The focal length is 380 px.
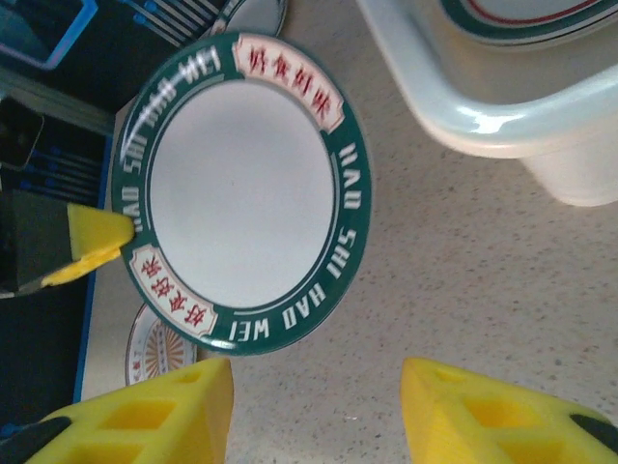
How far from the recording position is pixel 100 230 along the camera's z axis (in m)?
0.235

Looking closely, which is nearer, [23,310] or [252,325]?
[252,325]

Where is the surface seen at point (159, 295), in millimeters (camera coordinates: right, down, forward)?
(-96, 38, 241)

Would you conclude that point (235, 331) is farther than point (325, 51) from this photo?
No

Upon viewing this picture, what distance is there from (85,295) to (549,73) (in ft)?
2.813

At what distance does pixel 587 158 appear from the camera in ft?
0.513

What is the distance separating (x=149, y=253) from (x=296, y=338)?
12.0 cm

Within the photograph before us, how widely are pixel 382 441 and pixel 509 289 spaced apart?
0.156 metres

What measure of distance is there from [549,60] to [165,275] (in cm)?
31.1

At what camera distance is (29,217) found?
0.722ft

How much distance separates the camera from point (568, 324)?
0.239 metres

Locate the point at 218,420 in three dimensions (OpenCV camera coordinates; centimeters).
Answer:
(-2.0, 4.0, 8.2)

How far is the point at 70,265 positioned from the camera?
0.745 feet

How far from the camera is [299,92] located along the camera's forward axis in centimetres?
19.2

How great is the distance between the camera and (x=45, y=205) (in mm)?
222

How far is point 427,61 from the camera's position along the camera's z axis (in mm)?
138

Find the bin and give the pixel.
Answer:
(502, 106)

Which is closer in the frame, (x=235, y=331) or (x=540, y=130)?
(x=540, y=130)
